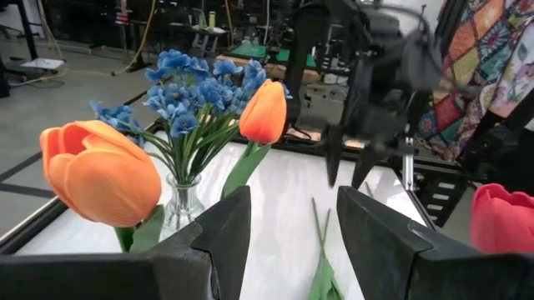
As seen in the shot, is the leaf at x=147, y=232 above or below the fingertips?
below

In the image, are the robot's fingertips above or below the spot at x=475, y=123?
below

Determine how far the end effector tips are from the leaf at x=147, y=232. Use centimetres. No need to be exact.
7

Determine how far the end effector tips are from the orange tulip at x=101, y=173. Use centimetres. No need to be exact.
7

